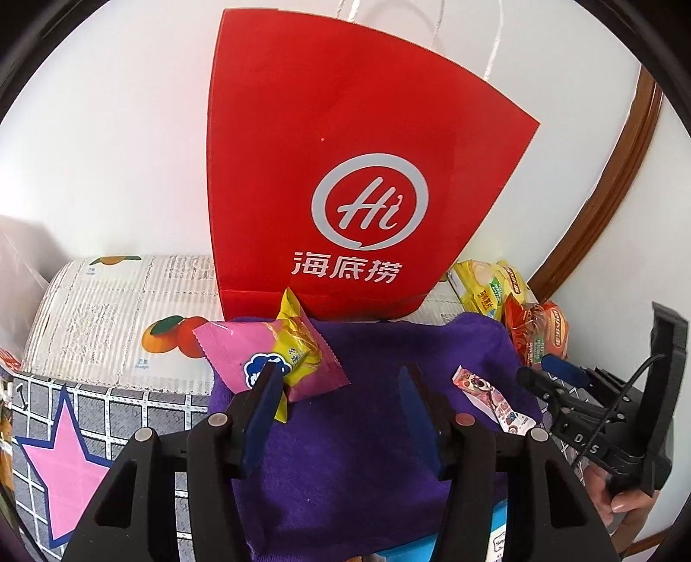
(1) Does the gap between the lens and the red paper bag at (354, 181) exceed 10 cm?
Solution: Yes
(2) Quick one: depth of the purple towel at (372, 432)?
Solution: About 23 cm
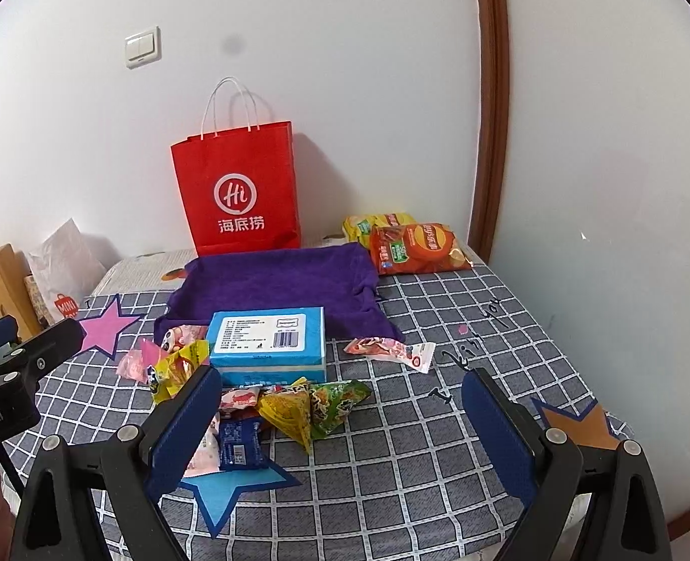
(3) Does the gap between the lens and the green packet at (336, 403) exceed 52 cm?
Solution: No
(4) Quick one: depth of the long pink wrapper at (391, 351)?
Solution: About 39 cm
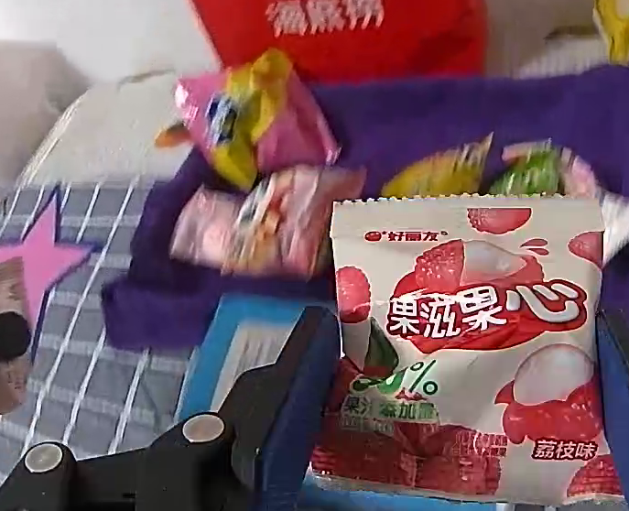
(5) Does the gap between the lens and the rumpled purple fleece cloth at (415, 122) exceed 90 cm?
Solution: No
(6) Quick one: depth of the point at (437, 392)?
Solution: About 11 cm
